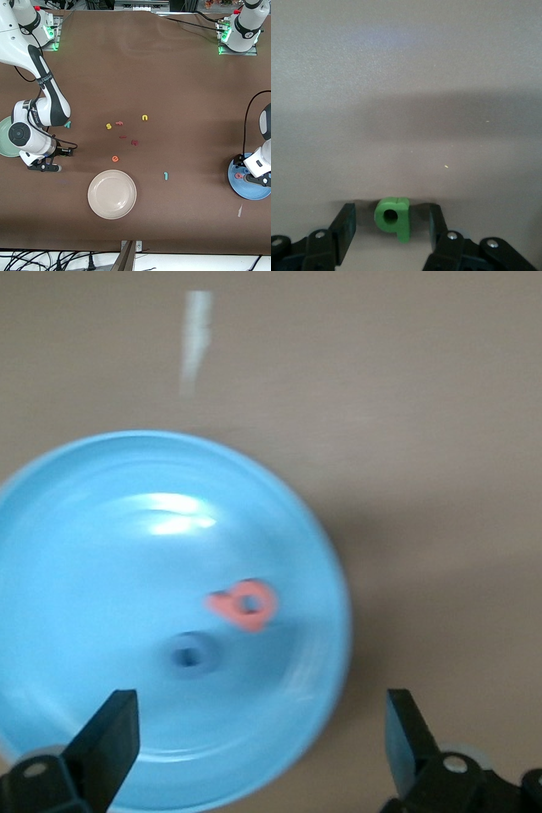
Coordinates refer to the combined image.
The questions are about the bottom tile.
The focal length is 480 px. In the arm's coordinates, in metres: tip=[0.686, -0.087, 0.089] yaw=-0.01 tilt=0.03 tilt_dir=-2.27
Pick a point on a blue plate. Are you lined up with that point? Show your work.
Blue plate: pixel (45, 580)
Going straight down, the gripper lands at: (275, 624)
Error right in the picture ~ -0.121 m
Error up in the picture ~ 0.026 m
Picture right, in the arm's axes = (cos(yaw), sin(yaw)) = (cos(-0.01), sin(-0.01)) = (1.000, -0.010)
Picture up, in the arm's axes = (-sin(yaw), cos(yaw)) = (0.010, 1.000)
Move = error right * picture right + error up * picture up = -0.121 * (1.000, -0.010) + 0.026 * (0.010, 1.000) = (-0.121, 0.027) m
Goal = tip + move = (0.686, -0.087) + (-0.121, 0.027) = (0.565, -0.060) m
Distance to move = sqrt((-0.121)**2 + 0.027**2) = 0.124 m
Lined up (within 0.02 m)? 0.124 >= 0.02, so no
